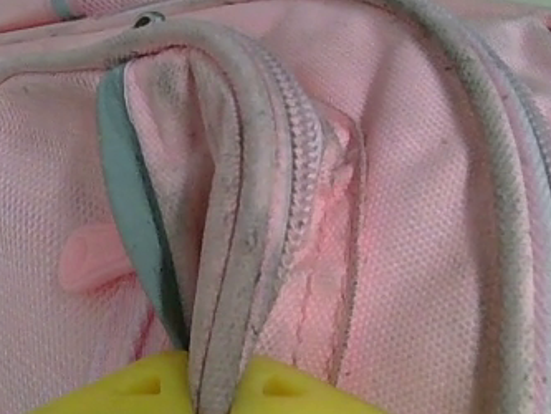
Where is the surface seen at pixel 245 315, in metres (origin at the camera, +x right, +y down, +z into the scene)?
(-0.004, 0.014, 0.085)

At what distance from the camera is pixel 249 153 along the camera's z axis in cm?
9.3

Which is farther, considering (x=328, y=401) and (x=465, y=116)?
(x=465, y=116)

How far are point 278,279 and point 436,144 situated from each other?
0.037 m

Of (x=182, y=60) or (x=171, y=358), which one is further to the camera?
(x=182, y=60)

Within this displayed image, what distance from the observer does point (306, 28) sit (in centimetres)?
13.4

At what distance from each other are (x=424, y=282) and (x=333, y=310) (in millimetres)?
14

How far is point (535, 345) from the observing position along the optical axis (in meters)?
0.091

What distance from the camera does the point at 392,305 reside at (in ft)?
0.332

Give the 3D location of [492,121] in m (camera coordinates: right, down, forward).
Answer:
(0.033, -0.013, 0.104)

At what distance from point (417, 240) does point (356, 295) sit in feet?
0.041

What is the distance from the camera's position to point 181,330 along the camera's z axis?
106mm

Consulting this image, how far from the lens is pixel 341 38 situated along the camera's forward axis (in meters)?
0.128

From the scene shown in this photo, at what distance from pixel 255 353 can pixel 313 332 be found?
0.045ft

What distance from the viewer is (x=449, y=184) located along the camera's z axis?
0.105 meters

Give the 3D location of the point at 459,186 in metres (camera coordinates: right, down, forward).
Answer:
(0.028, -0.003, 0.105)

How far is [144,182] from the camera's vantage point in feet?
0.377

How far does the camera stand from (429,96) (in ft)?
0.369

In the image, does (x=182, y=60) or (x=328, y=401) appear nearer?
(x=328, y=401)

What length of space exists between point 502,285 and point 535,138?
24mm
